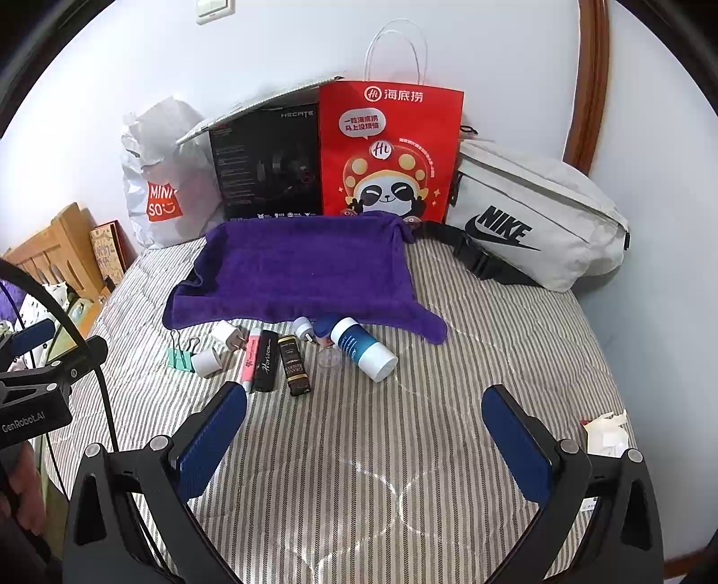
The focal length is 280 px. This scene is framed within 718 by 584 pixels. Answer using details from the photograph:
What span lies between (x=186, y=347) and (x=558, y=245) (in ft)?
1.867

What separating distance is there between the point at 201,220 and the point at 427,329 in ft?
1.575

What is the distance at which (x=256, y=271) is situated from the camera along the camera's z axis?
16.33 inches

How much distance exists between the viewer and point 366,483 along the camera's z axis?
0.219 meters

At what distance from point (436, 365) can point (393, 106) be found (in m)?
0.387

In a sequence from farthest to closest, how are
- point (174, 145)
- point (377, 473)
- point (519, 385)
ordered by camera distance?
1. point (174, 145)
2. point (519, 385)
3. point (377, 473)

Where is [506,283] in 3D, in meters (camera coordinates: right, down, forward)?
(0.235, -0.035, 0.414)

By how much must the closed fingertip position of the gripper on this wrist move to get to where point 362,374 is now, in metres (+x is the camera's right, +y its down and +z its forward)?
(-0.004, 0.043, 0.175)

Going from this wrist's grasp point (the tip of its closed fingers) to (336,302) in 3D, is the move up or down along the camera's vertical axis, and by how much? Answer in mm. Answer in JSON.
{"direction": "up", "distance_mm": 40}

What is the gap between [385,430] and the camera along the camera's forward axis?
0.847 feet

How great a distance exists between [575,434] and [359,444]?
262mm

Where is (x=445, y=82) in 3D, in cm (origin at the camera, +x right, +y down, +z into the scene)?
(15.2, -41.3, 37.5)

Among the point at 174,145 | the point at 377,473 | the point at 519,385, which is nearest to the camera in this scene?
the point at 377,473

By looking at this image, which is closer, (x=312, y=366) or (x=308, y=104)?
(x=312, y=366)

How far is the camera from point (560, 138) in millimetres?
433

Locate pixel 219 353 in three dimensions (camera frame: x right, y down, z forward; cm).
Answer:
(-18.7, 6.2, 31.5)

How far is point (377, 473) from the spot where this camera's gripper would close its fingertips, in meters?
0.158

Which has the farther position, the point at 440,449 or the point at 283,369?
the point at 283,369

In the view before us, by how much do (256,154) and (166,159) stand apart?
0.170 meters

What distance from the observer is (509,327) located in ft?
1.152

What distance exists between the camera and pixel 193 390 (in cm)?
27.7

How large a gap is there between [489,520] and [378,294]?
0.315 meters

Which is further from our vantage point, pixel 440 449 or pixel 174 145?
pixel 174 145

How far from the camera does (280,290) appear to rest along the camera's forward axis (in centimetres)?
38.7

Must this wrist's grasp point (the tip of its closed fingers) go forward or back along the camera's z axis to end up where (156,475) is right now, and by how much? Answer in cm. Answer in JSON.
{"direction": "back", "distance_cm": 8.3}

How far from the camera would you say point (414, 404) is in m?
0.278

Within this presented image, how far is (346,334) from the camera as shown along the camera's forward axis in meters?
0.302
